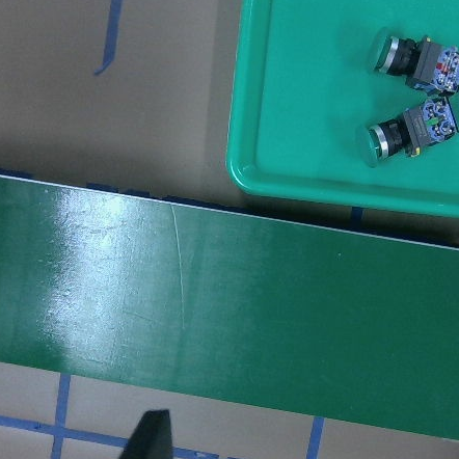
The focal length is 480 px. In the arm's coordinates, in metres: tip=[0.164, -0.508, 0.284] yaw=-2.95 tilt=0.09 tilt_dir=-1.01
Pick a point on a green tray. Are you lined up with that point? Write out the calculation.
Green tray: pixel (298, 100)
Spot straight below the gripper: (305, 310)
Gap right in the picture ≈ -0.001 m
Gap up in the picture ≈ 0.179 m
Picture right, in the arm's axes = (cos(yaw), sin(yaw)) = (cos(-2.95), sin(-2.95)) = (-0.982, -0.190)
Picture up, in the arm's axes = (-sin(yaw), cos(yaw)) = (0.190, -0.982)
Move = gap right × picture right + gap up × picture up = -0.001 × (-0.982, -0.190) + 0.179 × (0.190, -0.982) = (0.035, -0.176) m
Goal = tip + move = (0.164, -0.508) + (0.035, -0.176) = (0.199, -0.684) m
Length of the move = √(0.035² + (-0.176)²) = 0.179 m
Lined up (within 0.02 m)? 0.179 ≥ 0.02, so no
